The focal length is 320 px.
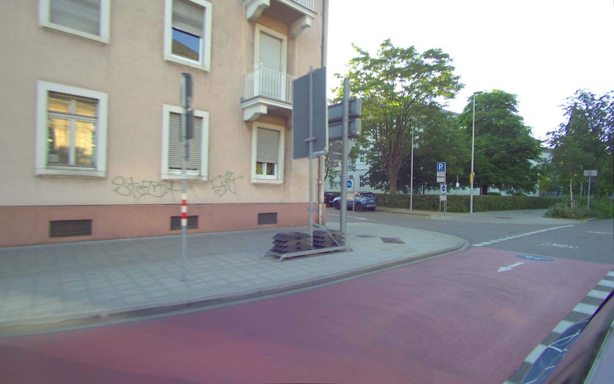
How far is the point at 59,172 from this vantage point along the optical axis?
25.5ft

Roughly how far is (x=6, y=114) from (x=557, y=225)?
2112cm

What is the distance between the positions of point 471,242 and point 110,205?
10.5 m

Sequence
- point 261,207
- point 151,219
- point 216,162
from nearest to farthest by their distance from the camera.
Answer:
point 151,219, point 216,162, point 261,207

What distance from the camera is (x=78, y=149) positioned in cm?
834

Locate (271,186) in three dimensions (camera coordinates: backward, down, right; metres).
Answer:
(-11.86, -0.08, -1.17)

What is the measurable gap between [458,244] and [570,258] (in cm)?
245

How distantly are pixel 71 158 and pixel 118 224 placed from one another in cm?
195

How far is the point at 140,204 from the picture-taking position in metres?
8.89

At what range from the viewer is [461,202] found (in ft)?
75.6

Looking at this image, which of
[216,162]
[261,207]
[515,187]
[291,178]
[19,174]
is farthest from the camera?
[515,187]

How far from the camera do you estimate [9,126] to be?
283 inches

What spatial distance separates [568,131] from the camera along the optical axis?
87.4 ft

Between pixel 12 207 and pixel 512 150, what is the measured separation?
132 ft

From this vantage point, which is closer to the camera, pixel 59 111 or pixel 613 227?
pixel 59 111

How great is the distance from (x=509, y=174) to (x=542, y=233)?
24963mm

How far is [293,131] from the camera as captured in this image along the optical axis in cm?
819

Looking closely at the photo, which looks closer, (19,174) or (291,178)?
(19,174)

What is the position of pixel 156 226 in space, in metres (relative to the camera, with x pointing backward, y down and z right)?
(-9.19, 1.05, -4.24)

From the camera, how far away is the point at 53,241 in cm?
766

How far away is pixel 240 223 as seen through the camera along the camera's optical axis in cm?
1093

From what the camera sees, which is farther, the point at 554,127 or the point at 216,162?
the point at 554,127

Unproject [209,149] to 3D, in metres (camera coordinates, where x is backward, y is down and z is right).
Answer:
(-10.25, -1.20, -3.02)
